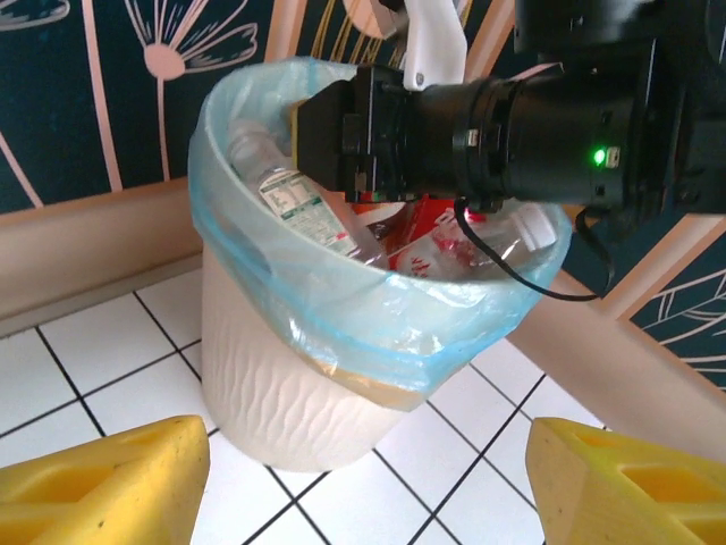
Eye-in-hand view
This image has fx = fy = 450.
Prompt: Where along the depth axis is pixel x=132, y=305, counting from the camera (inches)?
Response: 19.9 inches

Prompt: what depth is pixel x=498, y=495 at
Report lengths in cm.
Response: 48.5 centimetres

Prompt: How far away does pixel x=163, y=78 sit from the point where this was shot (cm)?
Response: 42.4 centimetres

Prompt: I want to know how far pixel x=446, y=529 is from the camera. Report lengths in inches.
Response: 17.4 inches

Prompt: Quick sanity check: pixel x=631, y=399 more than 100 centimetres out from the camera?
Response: no

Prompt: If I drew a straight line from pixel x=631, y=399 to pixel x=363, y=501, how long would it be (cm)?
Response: 43.9 centimetres

